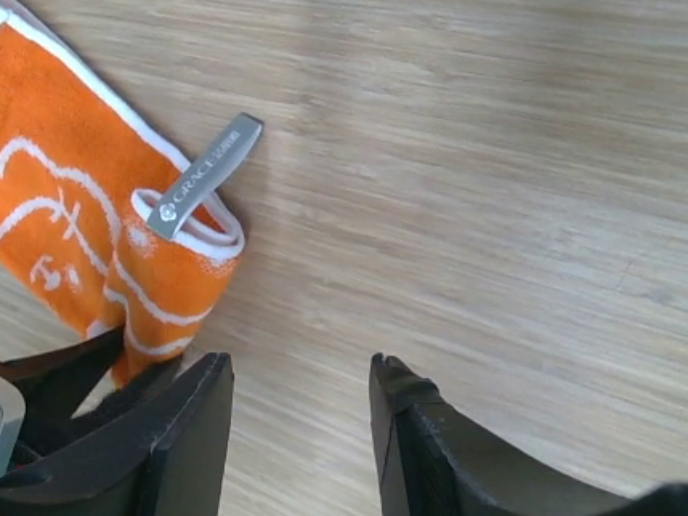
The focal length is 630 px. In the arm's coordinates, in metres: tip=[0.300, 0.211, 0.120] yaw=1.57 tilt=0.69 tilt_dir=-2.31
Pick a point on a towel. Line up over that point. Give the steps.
Towel: pixel (52, 210)
Going straight down, the gripper lands at: (454, 236)
Error right in the image ≈ -0.209 m
Error up in the image ≈ -0.022 m (measured parallel to the ground, though from here the point appears above the landing spot)
Image right, in the arm's axes = (cos(yaw), sin(yaw)) = (cos(1.57), sin(1.57)) = (0.001, 1.000)
Image up, in the arm's axes = (-sin(yaw), cos(yaw)) = (-1.000, 0.001)
Move = error right * image right + error up * image up = -0.209 * (0.001, 1.000) + (-0.022) * (-1.000, 0.001) = (0.022, -0.209) m
Goal = tip + move = (0.300, 0.211) + (0.022, -0.209) = (0.322, 0.002) m
Distance to move = sqrt(0.022^2 + (-0.209)^2) = 0.210 m
Lined up before moving (within 0.02 m)? 0.210 >= 0.02, so no
